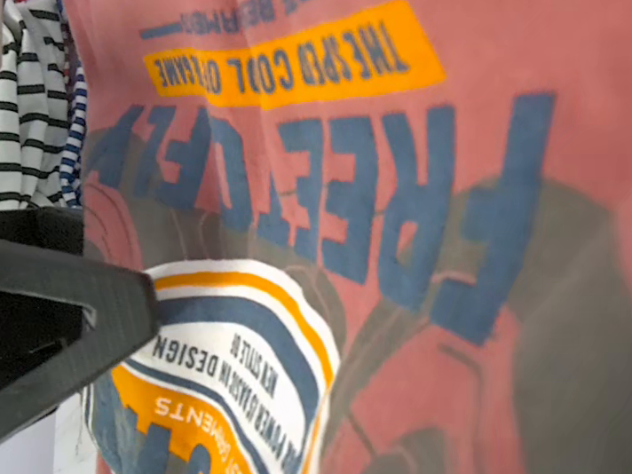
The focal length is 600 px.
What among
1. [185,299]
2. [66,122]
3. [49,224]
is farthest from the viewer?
[66,122]

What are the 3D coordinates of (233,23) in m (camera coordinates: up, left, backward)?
(0.047, 0.019, -0.155)

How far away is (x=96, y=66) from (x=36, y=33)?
0.259 meters

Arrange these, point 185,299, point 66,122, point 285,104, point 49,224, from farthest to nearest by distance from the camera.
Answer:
point 66,122, point 49,224, point 185,299, point 285,104

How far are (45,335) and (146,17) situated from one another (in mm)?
89

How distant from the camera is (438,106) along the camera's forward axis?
0.088 m

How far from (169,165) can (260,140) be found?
0.144ft

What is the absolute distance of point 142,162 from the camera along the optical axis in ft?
0.621

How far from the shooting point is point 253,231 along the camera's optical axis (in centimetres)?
15.1

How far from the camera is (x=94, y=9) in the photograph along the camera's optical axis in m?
0.208

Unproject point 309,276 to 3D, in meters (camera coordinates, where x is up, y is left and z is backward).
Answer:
(-0.008, 0.001, -0.125)

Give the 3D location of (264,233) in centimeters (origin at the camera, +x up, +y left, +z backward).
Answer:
(0.0, 1.2, -14.7)

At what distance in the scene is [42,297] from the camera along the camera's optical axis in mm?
168

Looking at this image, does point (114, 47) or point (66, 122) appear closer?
point (114, 47)

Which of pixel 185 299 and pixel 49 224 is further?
pixel 49 224

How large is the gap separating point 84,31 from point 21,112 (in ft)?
0.778

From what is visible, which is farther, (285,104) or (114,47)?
(114,47)

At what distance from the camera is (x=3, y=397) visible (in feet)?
0.502

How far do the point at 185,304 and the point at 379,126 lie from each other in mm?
90

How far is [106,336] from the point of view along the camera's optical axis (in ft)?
0.510

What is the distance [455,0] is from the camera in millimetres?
86

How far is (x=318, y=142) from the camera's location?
122mm

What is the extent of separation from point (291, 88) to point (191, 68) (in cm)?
5.2
